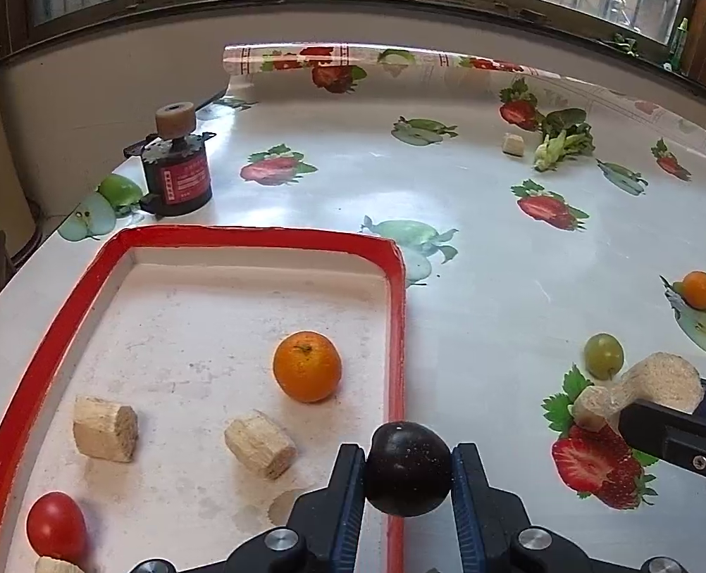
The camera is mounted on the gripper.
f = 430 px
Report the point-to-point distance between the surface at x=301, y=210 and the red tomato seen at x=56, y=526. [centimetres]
29.1

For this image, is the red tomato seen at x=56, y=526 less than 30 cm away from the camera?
Yes.

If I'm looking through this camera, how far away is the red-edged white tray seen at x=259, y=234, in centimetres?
28.8

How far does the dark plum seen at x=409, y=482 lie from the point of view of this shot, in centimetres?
10.6

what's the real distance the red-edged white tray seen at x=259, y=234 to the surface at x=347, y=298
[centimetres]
7.4

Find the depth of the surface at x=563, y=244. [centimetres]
34.4

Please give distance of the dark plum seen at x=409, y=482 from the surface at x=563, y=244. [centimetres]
30.4

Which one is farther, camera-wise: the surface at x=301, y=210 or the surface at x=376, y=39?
surface at x=376, y=39

